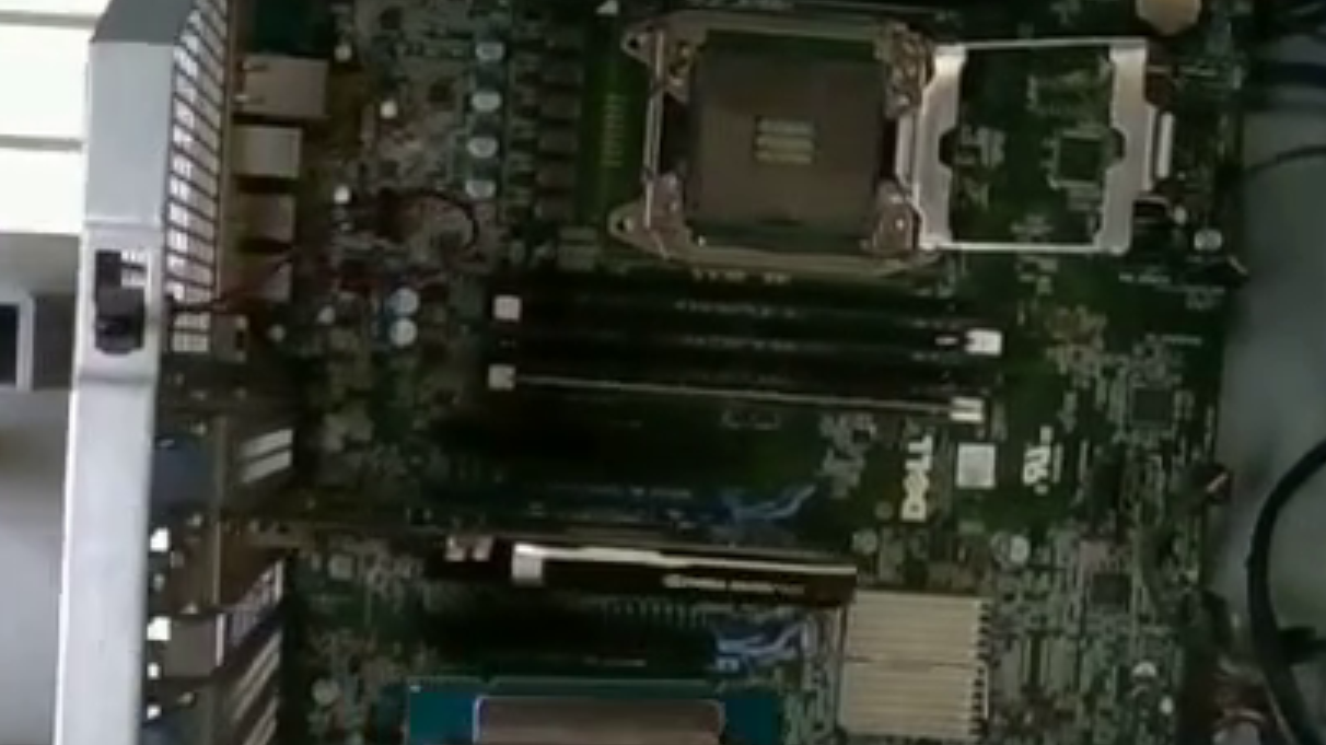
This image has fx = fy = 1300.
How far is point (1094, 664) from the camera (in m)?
0.407
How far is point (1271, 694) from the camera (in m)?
0.401
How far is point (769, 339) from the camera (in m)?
0.399
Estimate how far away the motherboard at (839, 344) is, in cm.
40.5
